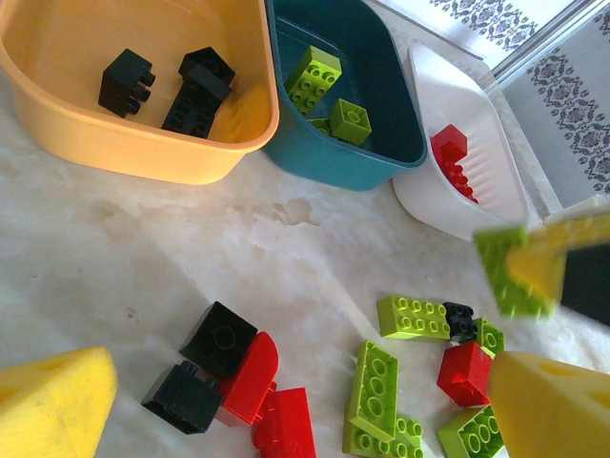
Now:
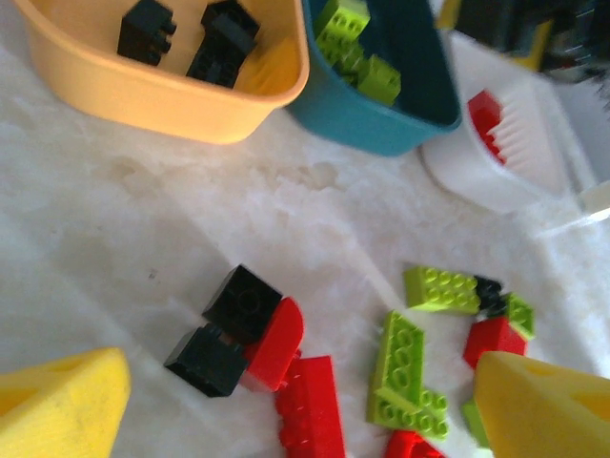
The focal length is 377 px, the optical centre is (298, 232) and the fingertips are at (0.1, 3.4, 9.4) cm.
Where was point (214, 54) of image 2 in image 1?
[191, 102]
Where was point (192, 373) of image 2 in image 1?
[168, 411]
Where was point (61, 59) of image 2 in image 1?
[43, 114]
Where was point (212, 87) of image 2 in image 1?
[186, 137]
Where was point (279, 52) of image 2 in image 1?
[252, 99]
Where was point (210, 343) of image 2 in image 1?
[187, 380]
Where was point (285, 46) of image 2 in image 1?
[257, 92]
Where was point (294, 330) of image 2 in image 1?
[269, 363]
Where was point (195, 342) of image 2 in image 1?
[172, 379]
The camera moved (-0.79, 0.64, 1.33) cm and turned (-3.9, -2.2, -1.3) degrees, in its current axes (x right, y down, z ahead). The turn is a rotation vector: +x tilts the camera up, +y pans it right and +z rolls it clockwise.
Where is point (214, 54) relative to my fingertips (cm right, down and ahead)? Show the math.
Same point in image 1: (191, 102)
Lens distortion: small
Without the rotation = (191, 102) rotated by (3.9, 2.2, 1.3) degrees = (207, 72)
Disparity in y = 72 - 54 = 18 px
Pixels from centre = 72 - 232 = -160 px
Depth = (focal length · move down - pixels from centre · move ahead) / disparity = (377 · 0.64 - (-160) · 1.33) / 18 = (241.28 - (-212.8)) / 18 = 454.08 / 18 = 25.2 cm
Right of the camera = (x - centre x) · depth / focal length = (214 - 298) · 25.2 / 377 = -5.6 cm
Down from the camera = (y - centre y) · depth / focal length = (54 - 232) · 25.2 / 377 = -11.9 cm
From the fingertips = (right, down, depth) - fingertips = (-5.6, -11.9, 25.2) - (0.1, 3.4, 9.4) = (-5.7, -15.3, 15.8) cm
Between the fingers? no
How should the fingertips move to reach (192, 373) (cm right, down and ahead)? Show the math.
Same point in image 1: (168, 411)
Lens distortion: small
Without the rotation = (168, 411) rotated by (3.9, 2.2, 1.3) degrees = (184, 376)
Disparity in x = 184 - 192 = -8 px, too small to triangulate
Depth ≈ 17.8 cm
Right of the camera = (x - centre x) · depth / focal length = (192 - 298) · 17.8 / 377 = -5.0 cm
Down from the camera = (y - centre y) · depth / focal length = (373 - 232) · 17.8 / 377 = 6.7 cm
From the fingertips = (right, down, depth) - fingertips = (-5.0, 6.7, 17.8) - (0.1, 3.4, 9.4) = (-5.1, 3.3, 8.4) cm
Between the fingers? no
